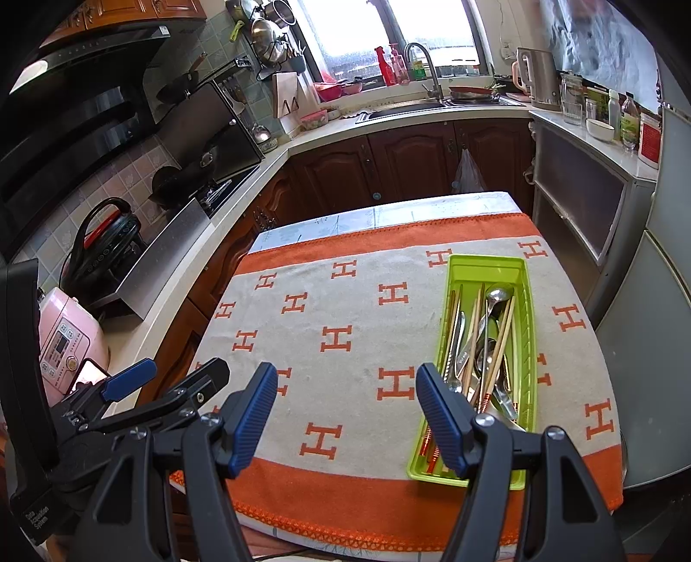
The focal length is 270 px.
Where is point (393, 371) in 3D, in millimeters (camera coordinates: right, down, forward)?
(60, 93, 324)

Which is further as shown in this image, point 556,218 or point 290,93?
point 290,93

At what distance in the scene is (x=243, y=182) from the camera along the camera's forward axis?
0.825m

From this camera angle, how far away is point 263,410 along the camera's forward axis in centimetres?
10.0

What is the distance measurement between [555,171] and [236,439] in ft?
3.777

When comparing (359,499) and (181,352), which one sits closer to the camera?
(359,499)

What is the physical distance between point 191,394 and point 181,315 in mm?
484

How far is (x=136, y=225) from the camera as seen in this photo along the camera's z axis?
0.517m

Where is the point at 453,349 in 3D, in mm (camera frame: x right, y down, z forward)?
(129, 61, 295)

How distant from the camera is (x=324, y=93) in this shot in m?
1.217

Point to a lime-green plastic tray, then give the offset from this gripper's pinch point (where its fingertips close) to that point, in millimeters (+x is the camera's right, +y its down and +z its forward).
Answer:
(525, 342), offset (217, 17, 137)

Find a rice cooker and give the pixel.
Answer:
(65, 342)

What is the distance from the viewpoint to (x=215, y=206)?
2.446 feet

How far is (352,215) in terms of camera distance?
61.9 centimetres

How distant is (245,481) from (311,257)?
0.431 metres

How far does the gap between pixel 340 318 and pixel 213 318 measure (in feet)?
0.975

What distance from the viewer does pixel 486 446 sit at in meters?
0.063

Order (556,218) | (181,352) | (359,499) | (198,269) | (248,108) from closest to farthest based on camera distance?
(359,499)
(181,352)
(198,269)
(556,218)
(248,108)

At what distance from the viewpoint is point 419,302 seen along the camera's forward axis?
38.3cm
